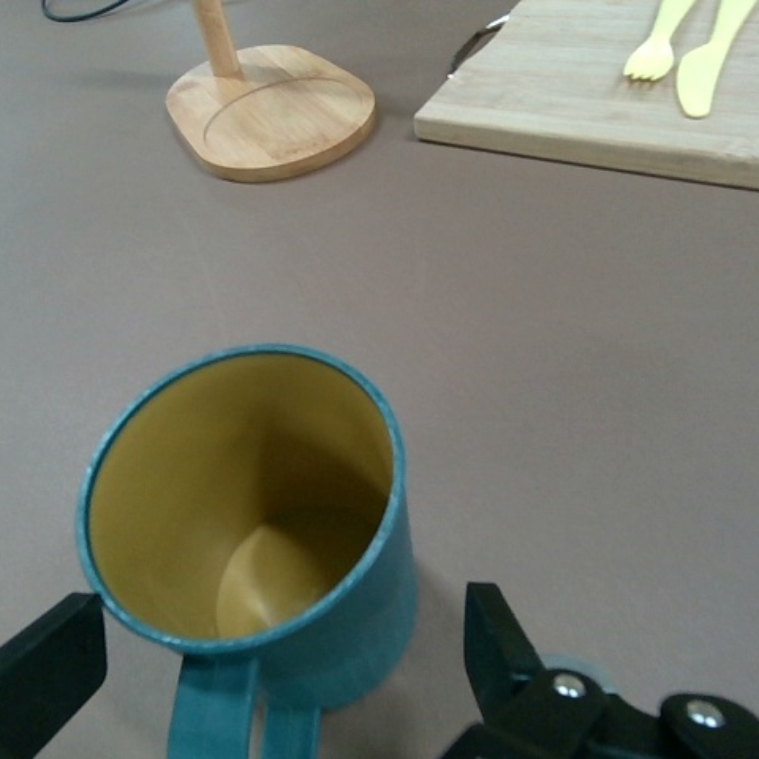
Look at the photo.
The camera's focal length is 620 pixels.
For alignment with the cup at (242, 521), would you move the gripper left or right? left
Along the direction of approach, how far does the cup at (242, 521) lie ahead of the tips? 7.0cm
